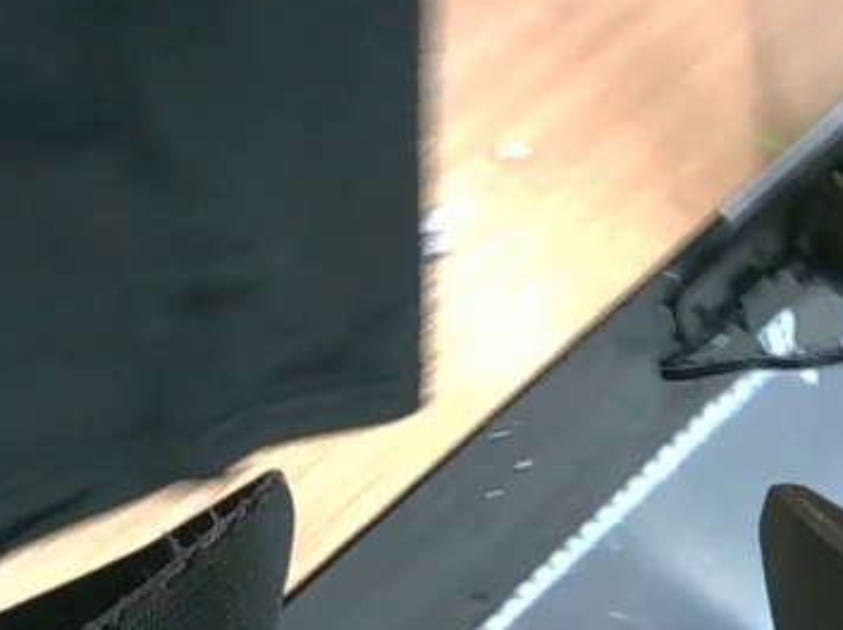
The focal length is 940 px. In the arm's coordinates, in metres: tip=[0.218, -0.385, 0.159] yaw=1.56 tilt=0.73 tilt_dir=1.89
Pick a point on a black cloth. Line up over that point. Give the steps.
Black cloth: pixel (103, 34)
Spot straight below the gripper: (171, 183)
Error right in the image ≈ -0.007 m
Error up in the image ≈ 0.039 m
Image right, in the arm's axes = (cos(yaw), sin(yaw)) = (cos(1.56), sin(1.56)) = (0.011, 1.000)
Image up, in the arm's axes = (-sin(yaw), cos(yaw)) = (-1.000, 0.011)
Move = error right · image right + error up · image up = -0.007 · (0.011, 1.000) + 0.039 · (-1.000, 0.011) = (-0.039, -0.007) m
New position = tip + move = (0.218, -0.385) + (-0.039, -0.007) = (0.179, -0.392) m
Length of the move = √((-0.039)² + (-0.007)²) = 0.040 m
Lined up before the move (within 0.02 m)? 0.040 ≥ 0.02, so no
